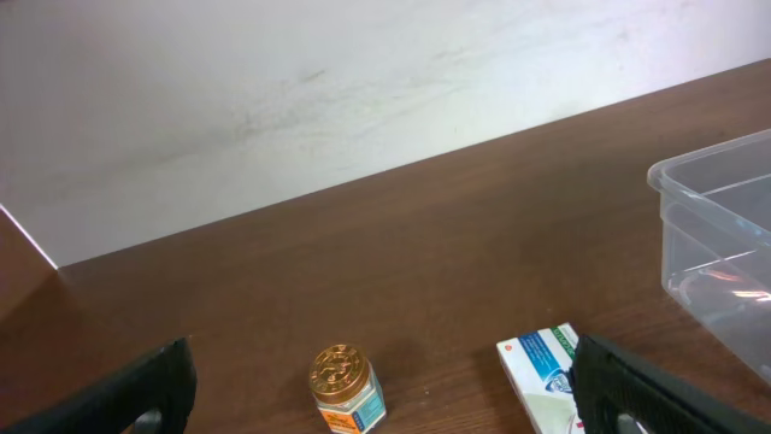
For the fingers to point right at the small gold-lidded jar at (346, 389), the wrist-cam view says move down.
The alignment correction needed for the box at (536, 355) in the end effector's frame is 0.095 metres to the right and 0.114 metres down.
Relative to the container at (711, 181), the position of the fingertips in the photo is lower.
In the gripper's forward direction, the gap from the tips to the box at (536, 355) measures 0.113 metres.
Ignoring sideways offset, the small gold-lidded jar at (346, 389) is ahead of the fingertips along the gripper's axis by 0.095 metres.
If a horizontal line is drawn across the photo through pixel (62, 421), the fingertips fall above it.
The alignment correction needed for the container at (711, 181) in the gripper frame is 0.227 metres to the right and 0.024 metres down.
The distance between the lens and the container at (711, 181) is 0.270 metres.
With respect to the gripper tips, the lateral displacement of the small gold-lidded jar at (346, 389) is 0.024 metres to the left.
